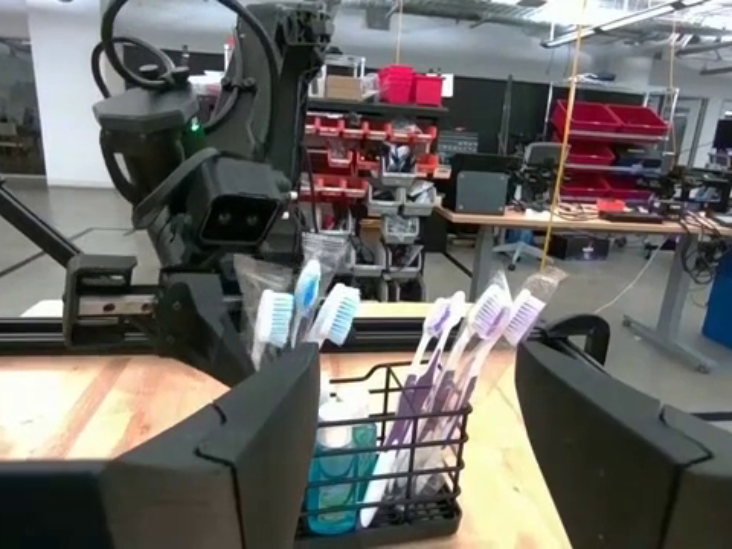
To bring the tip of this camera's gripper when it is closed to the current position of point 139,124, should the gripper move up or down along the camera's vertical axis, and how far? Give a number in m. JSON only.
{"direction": "up", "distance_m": 0.112}

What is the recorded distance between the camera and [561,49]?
480.6cm

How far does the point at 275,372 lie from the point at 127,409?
461 mm

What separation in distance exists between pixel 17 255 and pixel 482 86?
4192 mm

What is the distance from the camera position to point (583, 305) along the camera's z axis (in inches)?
133.83

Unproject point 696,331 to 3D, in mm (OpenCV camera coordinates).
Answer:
(2134, 370, 3130)

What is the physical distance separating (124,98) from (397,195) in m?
1.946

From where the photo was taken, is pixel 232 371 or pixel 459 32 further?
pixel 459 32

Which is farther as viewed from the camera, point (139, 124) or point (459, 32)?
point (459, 32)

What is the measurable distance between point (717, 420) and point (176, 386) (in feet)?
8.013

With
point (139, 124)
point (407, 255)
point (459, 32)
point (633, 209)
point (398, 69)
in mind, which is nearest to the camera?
point (139, 124)

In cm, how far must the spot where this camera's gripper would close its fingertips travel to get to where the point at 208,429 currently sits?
5.4

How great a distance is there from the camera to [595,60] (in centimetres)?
492.7

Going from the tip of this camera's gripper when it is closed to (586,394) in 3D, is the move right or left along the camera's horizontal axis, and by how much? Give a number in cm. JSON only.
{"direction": "right", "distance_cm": 2.4}

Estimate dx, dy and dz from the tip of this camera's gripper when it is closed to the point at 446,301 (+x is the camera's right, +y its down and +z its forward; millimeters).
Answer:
(52, 2, 281)

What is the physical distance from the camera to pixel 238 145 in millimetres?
429

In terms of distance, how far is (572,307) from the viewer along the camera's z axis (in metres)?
3.351

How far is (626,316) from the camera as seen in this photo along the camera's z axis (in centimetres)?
322.4

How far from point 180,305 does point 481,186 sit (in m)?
2.147

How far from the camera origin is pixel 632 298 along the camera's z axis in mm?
3674

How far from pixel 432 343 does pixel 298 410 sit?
1.018ft

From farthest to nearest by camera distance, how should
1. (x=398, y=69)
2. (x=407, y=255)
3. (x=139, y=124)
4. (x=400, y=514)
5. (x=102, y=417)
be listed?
(x=407, y=255) → (x=398, y=69) → (x=102, y=417) → (x=400, y=514) → (x=139, y=124)

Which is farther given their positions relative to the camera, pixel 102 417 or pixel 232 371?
pixel 102 417

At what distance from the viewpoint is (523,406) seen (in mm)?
100

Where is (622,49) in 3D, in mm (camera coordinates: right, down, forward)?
(2606, -2281, 4927)

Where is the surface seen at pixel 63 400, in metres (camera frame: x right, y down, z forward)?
(-0.300, 0.125, 0.485)

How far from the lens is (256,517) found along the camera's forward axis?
65mm
